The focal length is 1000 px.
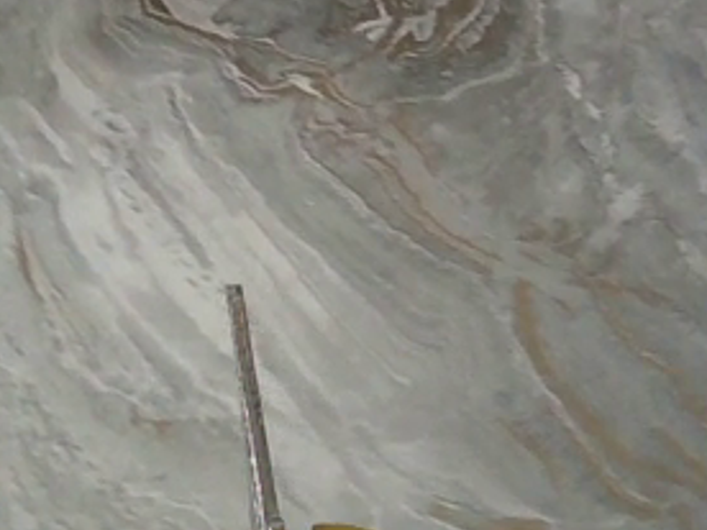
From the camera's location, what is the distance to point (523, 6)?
0.239 m

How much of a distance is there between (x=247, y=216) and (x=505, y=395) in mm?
77

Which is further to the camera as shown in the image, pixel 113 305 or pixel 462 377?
pixel 113 305

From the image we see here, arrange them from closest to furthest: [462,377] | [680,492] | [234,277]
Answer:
[680,492], [462,377], [234,277]

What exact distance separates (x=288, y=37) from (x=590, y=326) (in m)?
0.109

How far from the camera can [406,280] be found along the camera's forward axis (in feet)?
0.735

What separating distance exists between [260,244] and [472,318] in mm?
55

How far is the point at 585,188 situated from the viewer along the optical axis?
21.8 cm

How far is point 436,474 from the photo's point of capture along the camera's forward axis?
0.207 m

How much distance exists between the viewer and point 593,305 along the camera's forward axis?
0.209 m

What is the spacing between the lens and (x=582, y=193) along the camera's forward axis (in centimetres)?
21.8

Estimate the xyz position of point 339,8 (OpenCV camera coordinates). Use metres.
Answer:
(-0.004, -0.066, 0.256)

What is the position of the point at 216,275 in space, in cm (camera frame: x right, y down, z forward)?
(-3.3, 0.2, 24.0)

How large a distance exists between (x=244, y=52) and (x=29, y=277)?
0.269ft

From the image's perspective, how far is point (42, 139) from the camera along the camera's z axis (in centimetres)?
27.3

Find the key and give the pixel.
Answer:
(254,416)

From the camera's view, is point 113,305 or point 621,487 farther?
point 113,305

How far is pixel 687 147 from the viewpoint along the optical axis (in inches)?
8.44
